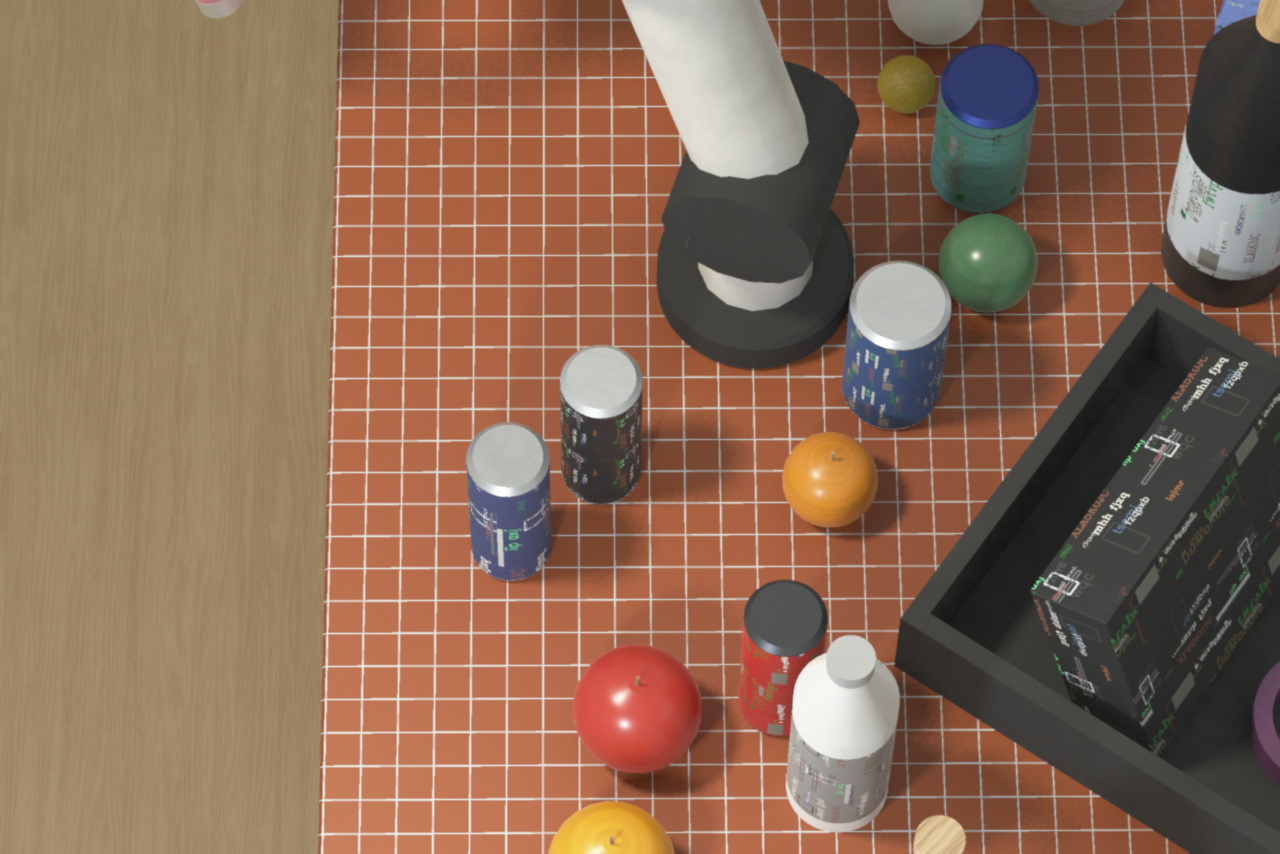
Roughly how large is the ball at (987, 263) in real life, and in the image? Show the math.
Physical span ~ 6.6 cm
Opposite edges: (939, 263), (1037, 263)
Span in pixels = 1037 - 939 = 98 px
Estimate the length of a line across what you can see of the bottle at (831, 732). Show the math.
Physical span ~ 6.4 cm
Opposite edges: (791, 727), (894, 740)
Span in pixels = sqrt((894 - 791)**2 + (740 - 727)**2) = 104 px
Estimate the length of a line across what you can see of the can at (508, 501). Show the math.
Physical span ~ 5.2 cm
Opposite edges: (469, 502), (550, 500)
Span in pixels = sqrt((550 - 469)**2 + (502 - 500)**2) = 81 px
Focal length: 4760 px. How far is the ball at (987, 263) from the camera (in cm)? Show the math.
Depth = focal length * physical span / span in pixels = 4760 * 6.6 / 98 = 320.6 cm
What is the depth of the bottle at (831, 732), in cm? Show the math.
Depth = focal length * physical span / span in pixels = 4760 * 6.4 / 104 = 292.9 cm
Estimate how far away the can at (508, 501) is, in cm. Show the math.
Depth = focal length * physical span / span in pixels = 4760 * 5.2 / 81 = 305.6 cm
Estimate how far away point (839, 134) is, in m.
3.09
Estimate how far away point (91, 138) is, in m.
4.34
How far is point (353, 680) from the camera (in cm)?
310.6
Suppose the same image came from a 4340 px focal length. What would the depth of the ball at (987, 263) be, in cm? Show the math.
Depth = focal length * physical span / span in pixels = 4340 * 6.6 / 98 = 292.3 cm
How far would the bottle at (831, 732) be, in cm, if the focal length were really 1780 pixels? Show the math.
Depth = focal length * physical span / span in pixels = 1780 * 6.4 / 104 = 109.5 cm
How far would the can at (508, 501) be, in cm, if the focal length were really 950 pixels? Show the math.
Depth = focal length * physical span / span in pixels = 950 * 5.2 / 81 = 61.0 cm
